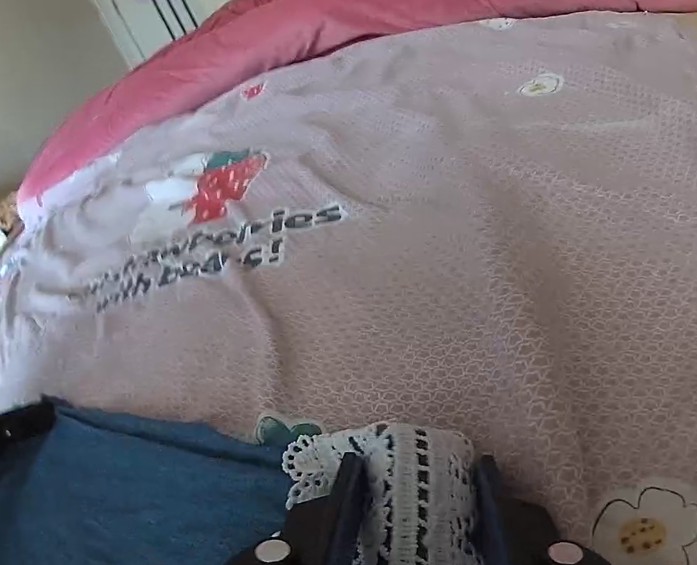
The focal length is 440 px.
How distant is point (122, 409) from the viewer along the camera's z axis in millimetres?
200

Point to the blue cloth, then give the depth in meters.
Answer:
(121,498), 0.144 meters

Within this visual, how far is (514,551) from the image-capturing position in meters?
0.067

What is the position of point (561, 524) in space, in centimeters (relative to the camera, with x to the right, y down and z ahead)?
(4.9, 5.6, 8.2)

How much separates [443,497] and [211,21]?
155.3 centimetres

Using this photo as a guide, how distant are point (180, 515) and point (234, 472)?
0.027m

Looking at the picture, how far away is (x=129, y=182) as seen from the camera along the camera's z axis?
1.633 ft

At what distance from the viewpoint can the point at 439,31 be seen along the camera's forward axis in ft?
1.404

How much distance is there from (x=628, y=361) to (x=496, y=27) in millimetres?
418

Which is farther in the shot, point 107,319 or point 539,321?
point 107,319

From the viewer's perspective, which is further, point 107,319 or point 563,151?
point 107,319

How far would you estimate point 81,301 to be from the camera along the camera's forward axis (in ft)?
1.085

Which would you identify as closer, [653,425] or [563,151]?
[653,425]

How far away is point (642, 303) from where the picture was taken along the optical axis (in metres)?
0.117

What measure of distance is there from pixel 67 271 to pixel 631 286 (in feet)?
1.595

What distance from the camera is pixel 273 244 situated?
0.805 feet

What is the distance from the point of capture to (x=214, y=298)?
23.2 cm

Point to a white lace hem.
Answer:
(409,533)

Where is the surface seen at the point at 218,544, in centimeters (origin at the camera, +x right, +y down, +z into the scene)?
(-4.3, 7.6, 11.1)
